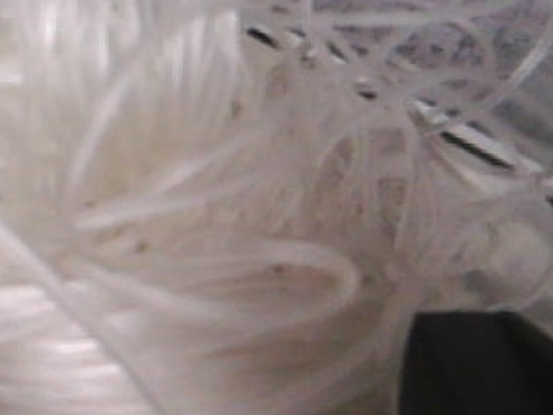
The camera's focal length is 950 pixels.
Prompt: How far does the surface at <317, 210> lie from the point of view of this shot? Roughly is fine.
Response: Roughly 0.14 meters.

Prompt: How far is the vermicelli at pixel <84, 255> from me, looking through this camera? Roughly is fine.
Response: Roughly 0.11 meters.

Prompt: How far do you reckon the surface at <257, 175> is from the vermicelli at pixel <84, 255>? Roughly is fine.
Response: Roughly 0.03 meters.

